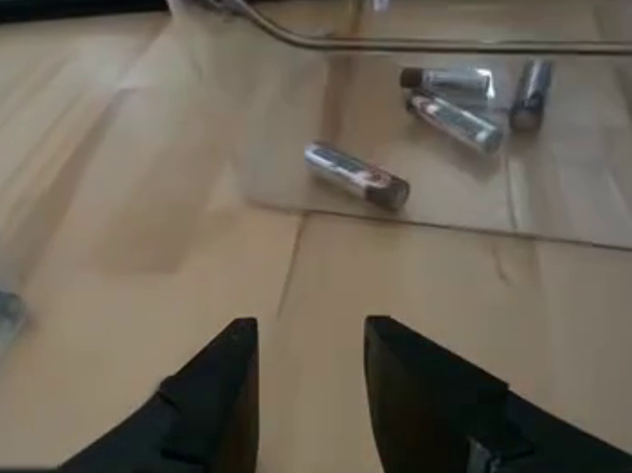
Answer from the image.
Query: Cutting the photo along a vertical line between the silvery-grey battery at (368, 182) and the black-and-silver battery at (532, 89), which half, right or left, would the silvery-grey battery at (368, 182) end up in?
Options: right | left
Result: left
Query: To give the silvery-grey battery at (368, 182) more sideways clearance from the black-and-silver battery at (532, 89), which way should the silvery-grey battery at (368, 182) be slid in the image, left or right?
Options: right | left
Result: left
